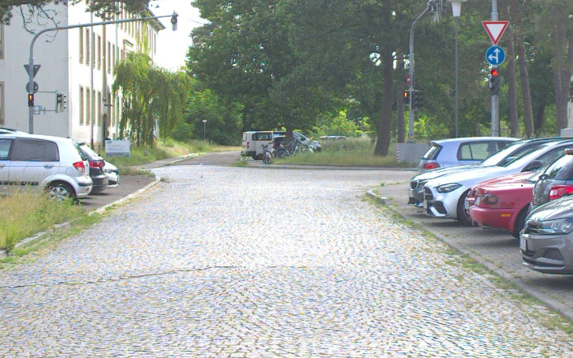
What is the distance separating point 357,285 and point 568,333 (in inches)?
132

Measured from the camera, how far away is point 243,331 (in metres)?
11.3

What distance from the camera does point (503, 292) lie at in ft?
49.3

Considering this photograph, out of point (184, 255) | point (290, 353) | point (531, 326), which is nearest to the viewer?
point (290, 353)

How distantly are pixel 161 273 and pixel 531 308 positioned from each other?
4.29 metres

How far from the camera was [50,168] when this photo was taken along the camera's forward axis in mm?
29418

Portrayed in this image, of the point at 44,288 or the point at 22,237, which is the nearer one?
the point at 44,288

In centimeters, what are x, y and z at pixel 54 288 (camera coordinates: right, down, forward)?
(-234, 109, 1484)

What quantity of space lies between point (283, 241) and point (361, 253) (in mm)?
2061

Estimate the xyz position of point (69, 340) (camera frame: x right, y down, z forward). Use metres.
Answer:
(-1.61, 1.20, 10.98)

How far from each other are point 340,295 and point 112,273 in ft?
10.9

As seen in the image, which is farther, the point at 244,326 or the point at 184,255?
the point at 184,255

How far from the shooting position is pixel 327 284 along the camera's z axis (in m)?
14.9

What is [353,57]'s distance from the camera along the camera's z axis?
71.7 metres

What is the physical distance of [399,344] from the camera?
35.7 feet

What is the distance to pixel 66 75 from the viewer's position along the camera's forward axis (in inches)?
3080

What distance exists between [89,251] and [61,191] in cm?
821

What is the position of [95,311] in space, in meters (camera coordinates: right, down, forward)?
(-1.65, 1.13, 12.70)

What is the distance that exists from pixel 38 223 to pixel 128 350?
1285 cm

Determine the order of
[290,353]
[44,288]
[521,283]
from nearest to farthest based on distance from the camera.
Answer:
1. [290,353]
2. [44,288]
3. [521,283]

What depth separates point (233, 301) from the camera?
13.3m

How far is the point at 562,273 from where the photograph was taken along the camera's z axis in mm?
14951

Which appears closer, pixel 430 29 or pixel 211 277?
pixel 211 277
